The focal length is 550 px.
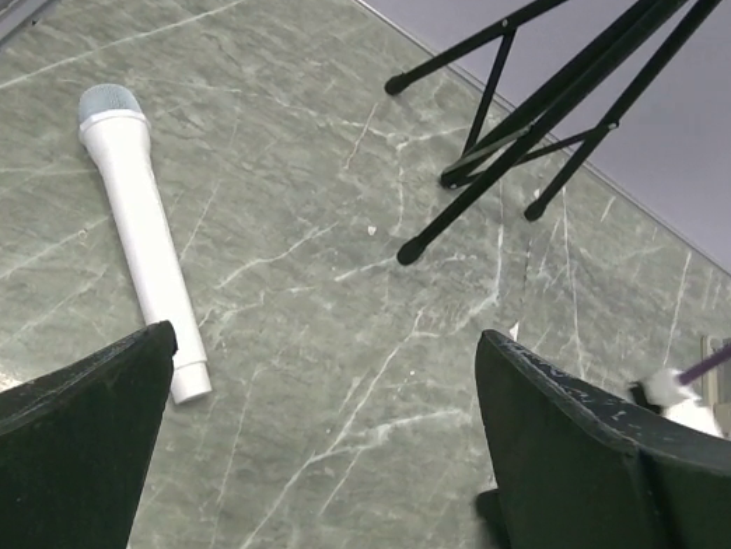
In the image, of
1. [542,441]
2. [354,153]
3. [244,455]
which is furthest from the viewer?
[354,153]

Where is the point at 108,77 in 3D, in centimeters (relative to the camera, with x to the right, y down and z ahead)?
(-21.0, -16.1, 43.8)

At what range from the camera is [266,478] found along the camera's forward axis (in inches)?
14.82

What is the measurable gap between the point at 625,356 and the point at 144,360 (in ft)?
1.982

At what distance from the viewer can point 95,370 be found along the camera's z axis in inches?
4.15

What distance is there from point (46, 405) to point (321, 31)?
0.574 meters

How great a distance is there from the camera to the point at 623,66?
2.104 feet

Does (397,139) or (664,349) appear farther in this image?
(664,349)

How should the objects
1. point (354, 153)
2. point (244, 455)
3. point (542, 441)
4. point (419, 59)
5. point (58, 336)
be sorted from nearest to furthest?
point (542, 441) → point (58, 336) → point (244, 455) → point (354, 153) → point (419, 59)

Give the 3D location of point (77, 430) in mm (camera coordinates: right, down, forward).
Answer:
(-51, 28, 95)

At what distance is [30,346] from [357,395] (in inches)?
9.23

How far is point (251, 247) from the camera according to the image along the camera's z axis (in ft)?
1.450

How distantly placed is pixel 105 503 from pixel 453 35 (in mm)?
671

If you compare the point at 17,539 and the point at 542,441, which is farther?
the point at 542,441

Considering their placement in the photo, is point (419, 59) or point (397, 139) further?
point (419, 59)

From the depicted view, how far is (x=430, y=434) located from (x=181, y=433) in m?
0.202

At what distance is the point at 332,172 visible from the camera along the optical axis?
51.5 centimetres

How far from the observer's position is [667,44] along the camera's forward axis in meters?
0.408

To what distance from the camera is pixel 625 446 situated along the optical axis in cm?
7.3

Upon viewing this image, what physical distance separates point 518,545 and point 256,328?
0.326 m

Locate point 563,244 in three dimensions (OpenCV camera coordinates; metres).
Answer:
(0.230, -0.035, 0.646)

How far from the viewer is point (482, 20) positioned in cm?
64.2

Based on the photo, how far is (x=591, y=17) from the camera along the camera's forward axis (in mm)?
608
